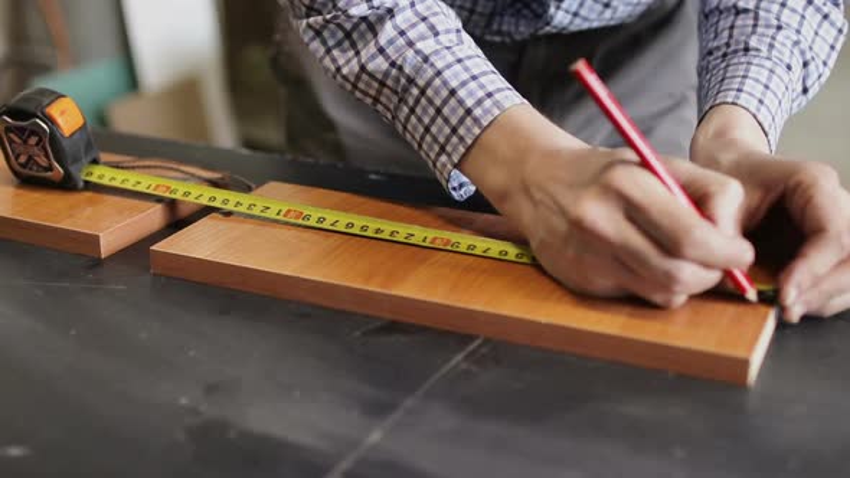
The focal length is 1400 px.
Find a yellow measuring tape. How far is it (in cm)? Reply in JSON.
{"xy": [307, 216], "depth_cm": 96.5}
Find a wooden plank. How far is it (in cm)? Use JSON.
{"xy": [458, 291], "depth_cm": 85.9}
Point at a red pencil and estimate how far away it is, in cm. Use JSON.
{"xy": [647, 153], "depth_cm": 82.8}
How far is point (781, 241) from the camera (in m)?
0.901
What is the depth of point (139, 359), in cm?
82.2
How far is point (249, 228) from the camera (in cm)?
95.3
